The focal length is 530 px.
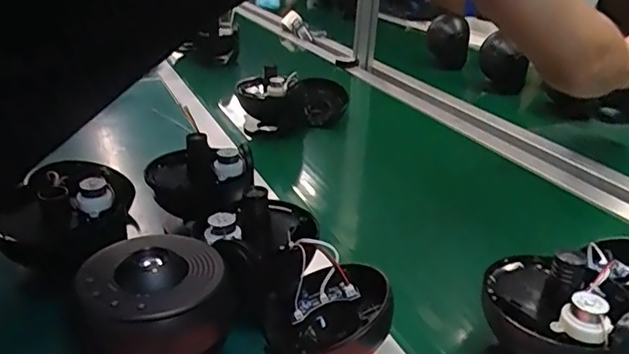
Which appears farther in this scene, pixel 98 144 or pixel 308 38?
pixel 308 38

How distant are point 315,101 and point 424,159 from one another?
537 millimetres

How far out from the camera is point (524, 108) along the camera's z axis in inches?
45.12

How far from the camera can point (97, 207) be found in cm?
50.8

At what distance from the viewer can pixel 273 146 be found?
2.957 ft

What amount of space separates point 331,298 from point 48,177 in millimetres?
320

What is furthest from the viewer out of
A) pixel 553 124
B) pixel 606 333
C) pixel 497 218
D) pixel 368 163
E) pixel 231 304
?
pixel 368 163

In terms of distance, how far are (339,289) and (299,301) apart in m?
0.038

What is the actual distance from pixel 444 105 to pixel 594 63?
21.23 inches

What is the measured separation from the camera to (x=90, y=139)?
0.791m

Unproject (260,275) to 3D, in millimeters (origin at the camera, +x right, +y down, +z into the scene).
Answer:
(-48, 86, 469)

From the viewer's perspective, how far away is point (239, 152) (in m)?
0.589

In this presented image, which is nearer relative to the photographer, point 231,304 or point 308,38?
point 231,304

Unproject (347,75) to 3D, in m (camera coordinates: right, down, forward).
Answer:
(0.077, -0.240, 1.255)

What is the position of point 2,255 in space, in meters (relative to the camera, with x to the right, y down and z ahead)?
(-0.280, 0.071, 0.479)

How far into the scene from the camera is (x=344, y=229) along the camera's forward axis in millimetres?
1477

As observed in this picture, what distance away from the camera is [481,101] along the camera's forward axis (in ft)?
3.949

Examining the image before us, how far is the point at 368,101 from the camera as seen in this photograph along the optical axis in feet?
4.305

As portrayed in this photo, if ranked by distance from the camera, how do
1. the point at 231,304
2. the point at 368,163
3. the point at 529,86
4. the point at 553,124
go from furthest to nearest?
the point at 368,163 → the point at 529,86 → the point at 553,124 → the point at 231,304

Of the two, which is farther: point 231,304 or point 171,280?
point 231,304

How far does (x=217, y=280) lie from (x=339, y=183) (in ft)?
3.618

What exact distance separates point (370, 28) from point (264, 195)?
0.846m

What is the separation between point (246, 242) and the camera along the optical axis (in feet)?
1.504
